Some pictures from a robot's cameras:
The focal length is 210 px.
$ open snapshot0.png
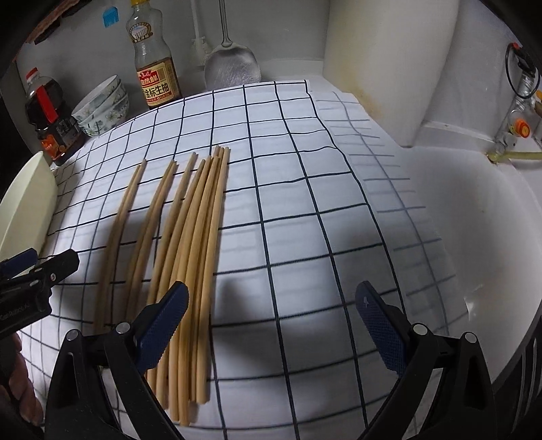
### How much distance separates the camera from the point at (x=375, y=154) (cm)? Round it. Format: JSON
{"estimate_cm": 22}

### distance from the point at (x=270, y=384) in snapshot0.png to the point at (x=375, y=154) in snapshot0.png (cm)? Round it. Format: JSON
{"estimate_cm": 25}

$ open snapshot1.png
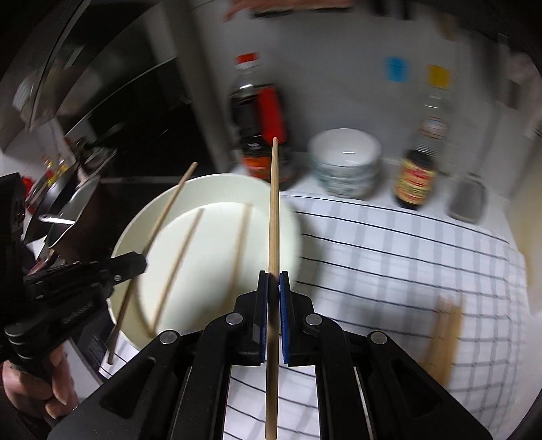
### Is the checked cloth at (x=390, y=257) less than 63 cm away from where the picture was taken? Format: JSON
{"estimate": true}

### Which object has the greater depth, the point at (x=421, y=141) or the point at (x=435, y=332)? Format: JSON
{"estimate": "point at (x=421, y=141)"}

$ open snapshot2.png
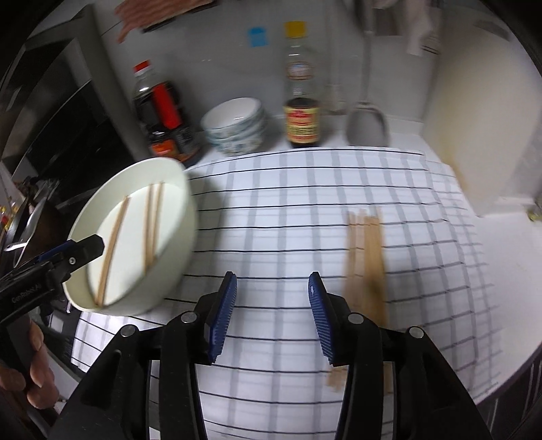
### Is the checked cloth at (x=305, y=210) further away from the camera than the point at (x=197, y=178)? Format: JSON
{"estimate": false}

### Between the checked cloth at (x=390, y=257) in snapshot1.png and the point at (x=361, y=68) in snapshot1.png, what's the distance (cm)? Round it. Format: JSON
{"estimate_cm": 31}

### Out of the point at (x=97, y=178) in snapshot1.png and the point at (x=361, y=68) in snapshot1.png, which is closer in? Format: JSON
{"estimate": "point at (x=361, y=68) in snapshot1.png"}

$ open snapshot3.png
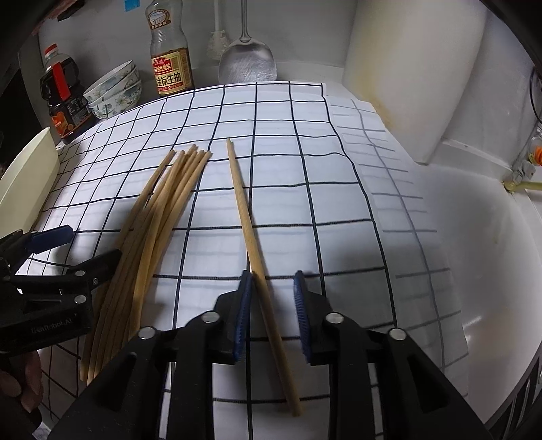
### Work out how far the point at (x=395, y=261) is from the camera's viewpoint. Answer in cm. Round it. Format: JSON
{"estimate_cm": 14}

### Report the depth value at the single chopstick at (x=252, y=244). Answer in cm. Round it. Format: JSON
{"estimate_cm": 14}

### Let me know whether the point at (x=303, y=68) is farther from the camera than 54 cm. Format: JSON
{"estimate": false}

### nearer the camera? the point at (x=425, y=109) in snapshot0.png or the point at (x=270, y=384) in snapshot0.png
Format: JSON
{"estimate": "point at (x=270, y=384) in snapshot0.png"}

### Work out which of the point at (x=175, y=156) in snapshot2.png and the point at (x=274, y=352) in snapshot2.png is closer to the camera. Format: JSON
{"estimate": "point at (x=274, y=352) in snapshot2.png"}

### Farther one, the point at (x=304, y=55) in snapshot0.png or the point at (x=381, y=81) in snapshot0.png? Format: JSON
{"estimate": "point at (x=304, y=55) in snapshot0.png"}

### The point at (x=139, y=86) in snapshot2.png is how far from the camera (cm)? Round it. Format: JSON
{"estimate_cm": 27}

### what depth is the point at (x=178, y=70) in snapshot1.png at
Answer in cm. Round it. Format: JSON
{"estimate_cm": 26}

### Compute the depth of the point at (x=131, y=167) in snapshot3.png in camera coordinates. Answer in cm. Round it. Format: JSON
{"estimate_cm": 19}

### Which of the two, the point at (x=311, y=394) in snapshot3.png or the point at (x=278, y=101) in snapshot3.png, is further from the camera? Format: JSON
{"estimate": "point at (x=278, y=101) in snapshot3.png"}

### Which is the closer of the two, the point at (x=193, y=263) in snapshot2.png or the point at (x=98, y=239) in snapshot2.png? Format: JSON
{"estimate": "point at (x=98, y=239) in snapshot2.png"}

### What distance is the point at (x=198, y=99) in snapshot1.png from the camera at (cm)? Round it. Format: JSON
{"estimate_cm": 32}

